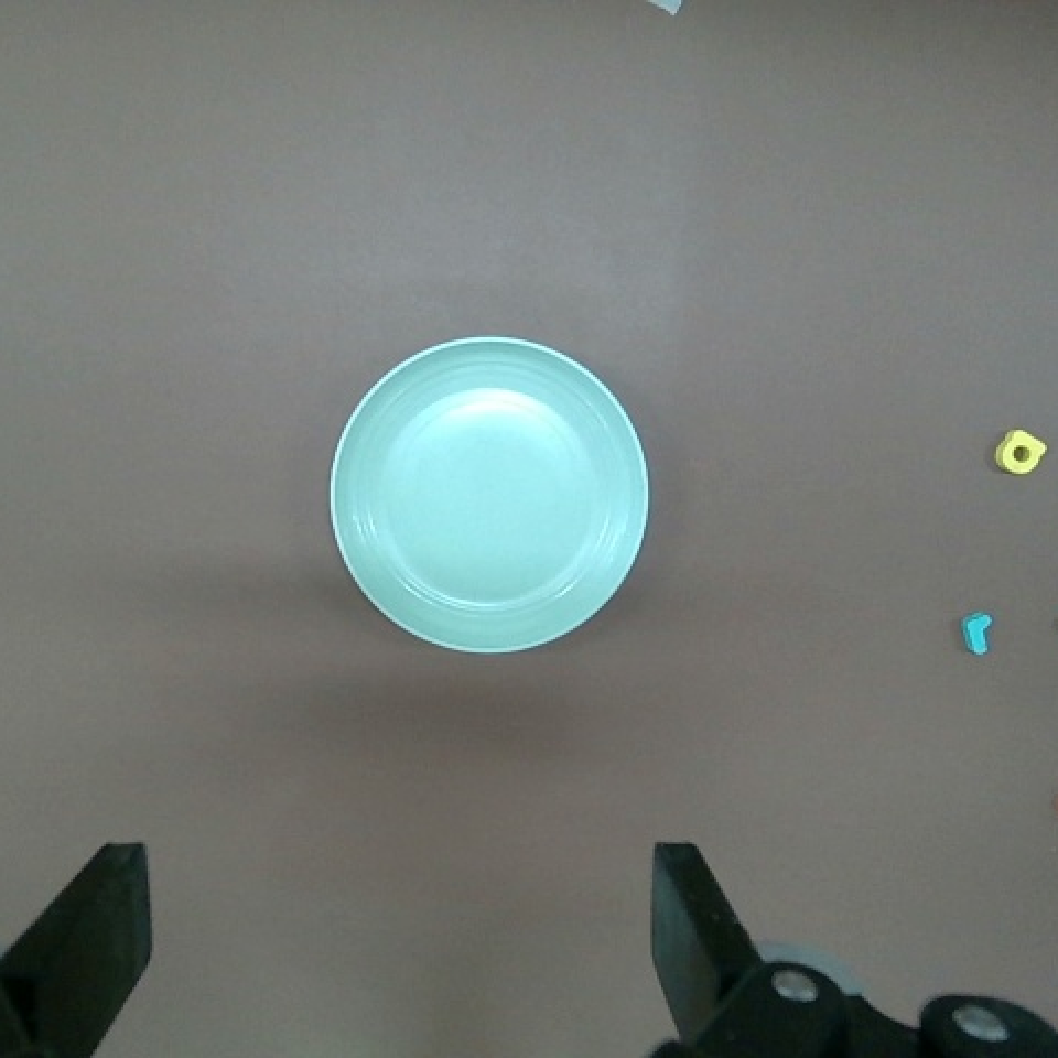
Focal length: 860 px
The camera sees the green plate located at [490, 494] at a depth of 54.9 cm.
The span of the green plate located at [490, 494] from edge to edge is 19.8 cm.
